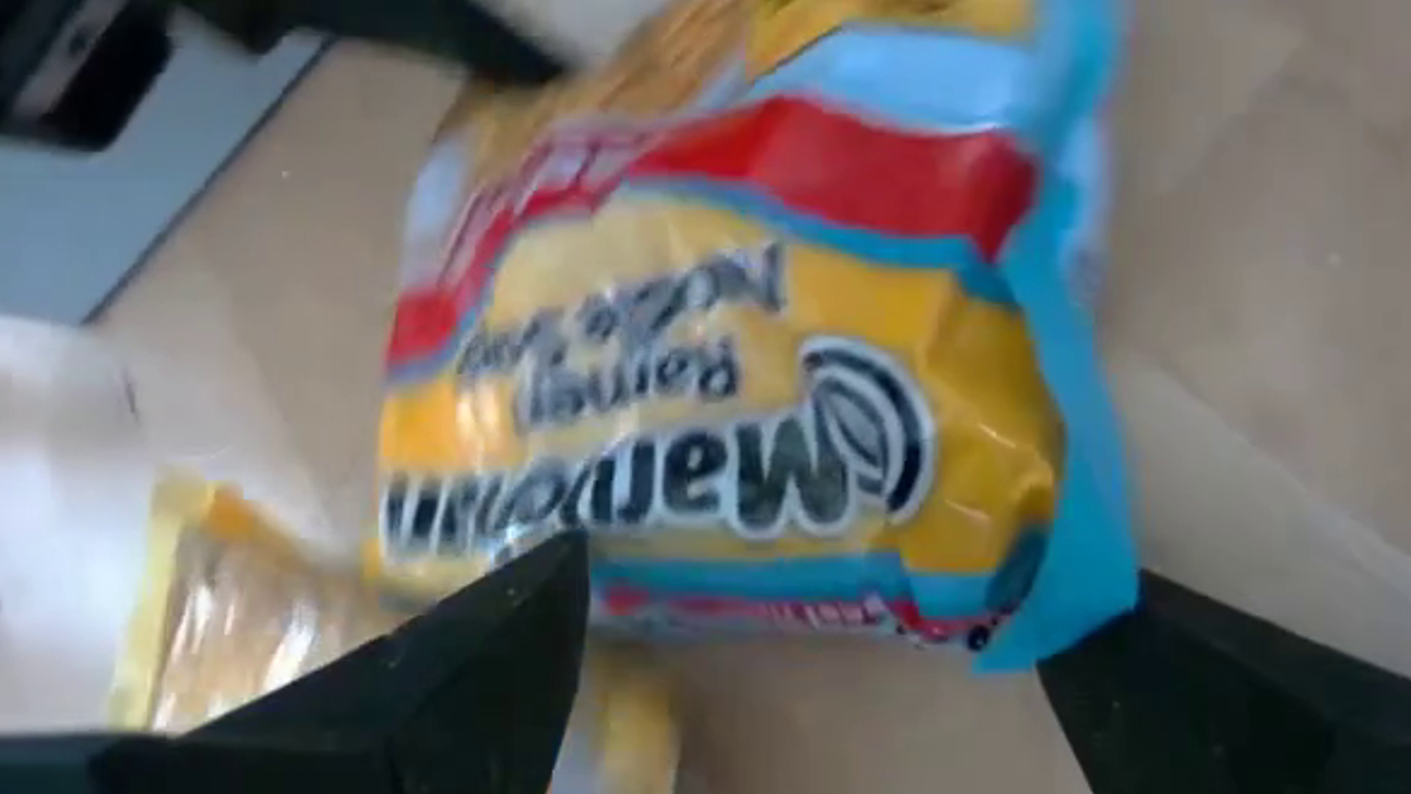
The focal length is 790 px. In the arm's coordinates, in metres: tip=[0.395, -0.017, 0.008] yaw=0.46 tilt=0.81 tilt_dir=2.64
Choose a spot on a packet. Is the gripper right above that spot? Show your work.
Packet: pixel (724, 411)
Where the gripper would land: (823, 567)
Error right in the image ≈ 0.000 m
Error up in the image ≈ 0.017 m
Image right, in the arm's axes = (cos(yaw), sin(yaw)) = (cos(0.46), sin(0.46)) = (0.896, 0.444)
Image up, in the arm's axes = (-sin(yaw), cos(yaw)) = (-0.444, 0.896)
Move = error right * image right + error up * image up = 0.000 * (0.896, 0.444) + 0.017 * (-0.444, 0.896) = (-0.008, 0.015) m
Target = tip + move = (0.395, -0.017) + (-0.008, 0.015) = (0.387, -0.002) m
Length of the move = sqrt((-0.008)^2 + 0.015^2) = 0.017 m
Lined up (within 0.02 m)? 0.017 < 0.02, so yes
